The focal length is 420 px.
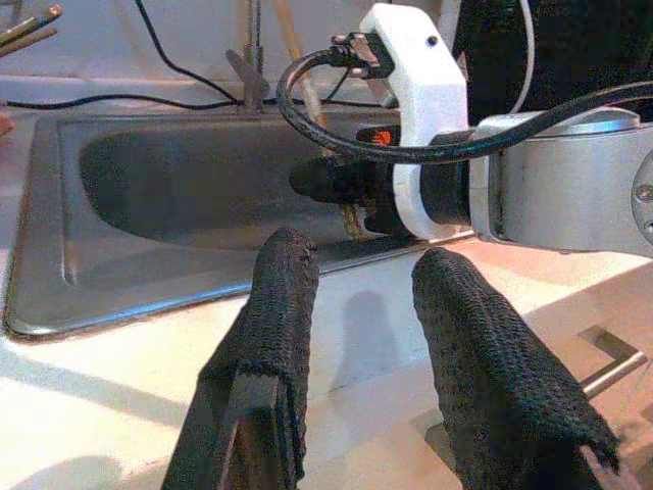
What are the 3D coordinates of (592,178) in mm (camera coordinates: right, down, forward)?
(97, -26, 152)

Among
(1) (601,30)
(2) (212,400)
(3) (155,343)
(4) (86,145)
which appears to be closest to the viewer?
(2) (212,400)

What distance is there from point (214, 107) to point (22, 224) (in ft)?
1.30

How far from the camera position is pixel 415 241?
9.41 inches

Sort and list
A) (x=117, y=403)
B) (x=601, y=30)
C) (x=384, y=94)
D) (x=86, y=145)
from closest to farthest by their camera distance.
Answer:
1. (x=117, y=403)
2. (x=384, y=94)
3. (x=86, y=145)
4. (x=601, y=30)

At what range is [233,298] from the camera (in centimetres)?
18.1

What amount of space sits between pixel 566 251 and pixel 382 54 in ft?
0.41

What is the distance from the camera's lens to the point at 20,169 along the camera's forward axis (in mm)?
314

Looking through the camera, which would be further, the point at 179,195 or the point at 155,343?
the point at 179,195

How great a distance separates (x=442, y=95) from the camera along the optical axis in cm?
20.4

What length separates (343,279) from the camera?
203 mm

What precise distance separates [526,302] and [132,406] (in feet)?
0.57

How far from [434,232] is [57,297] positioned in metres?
0.18

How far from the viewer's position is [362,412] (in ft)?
0.52

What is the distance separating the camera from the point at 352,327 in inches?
6.92

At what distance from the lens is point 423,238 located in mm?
232

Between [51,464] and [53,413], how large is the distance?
18mm

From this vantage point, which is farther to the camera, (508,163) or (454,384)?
(508,163)

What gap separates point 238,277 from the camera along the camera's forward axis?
19.6 centimetres

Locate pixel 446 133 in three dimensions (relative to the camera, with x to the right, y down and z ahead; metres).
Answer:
(0.057, -0.057, 0.204)

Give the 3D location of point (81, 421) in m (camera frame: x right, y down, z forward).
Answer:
(-0.076, 0.052, 0.123)

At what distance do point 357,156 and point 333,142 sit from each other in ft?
0.03

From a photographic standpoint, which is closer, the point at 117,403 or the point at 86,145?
the point at 117,403
